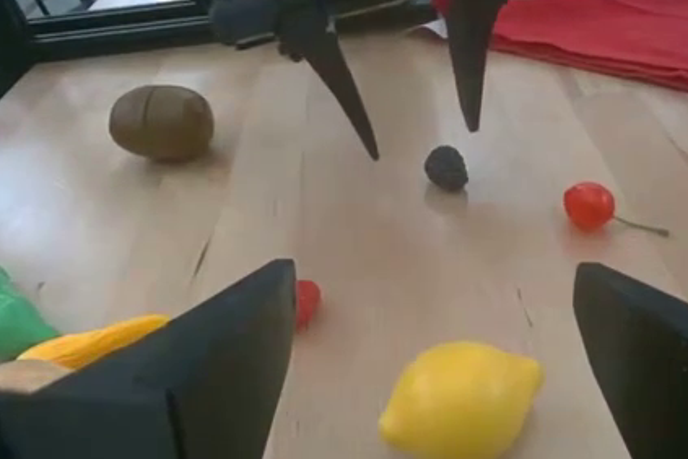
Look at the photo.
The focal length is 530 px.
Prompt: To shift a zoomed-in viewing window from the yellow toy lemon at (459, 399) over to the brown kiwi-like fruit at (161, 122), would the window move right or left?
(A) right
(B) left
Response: (B) left

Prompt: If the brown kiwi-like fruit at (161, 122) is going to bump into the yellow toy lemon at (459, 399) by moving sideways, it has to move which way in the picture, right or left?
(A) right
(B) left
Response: (A) right

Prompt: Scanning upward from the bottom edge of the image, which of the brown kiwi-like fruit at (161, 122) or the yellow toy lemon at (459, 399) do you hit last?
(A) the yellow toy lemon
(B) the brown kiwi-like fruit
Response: (B) the brown kiwi-like fruit

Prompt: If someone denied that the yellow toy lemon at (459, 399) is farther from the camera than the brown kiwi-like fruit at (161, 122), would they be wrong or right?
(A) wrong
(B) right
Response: (B) right

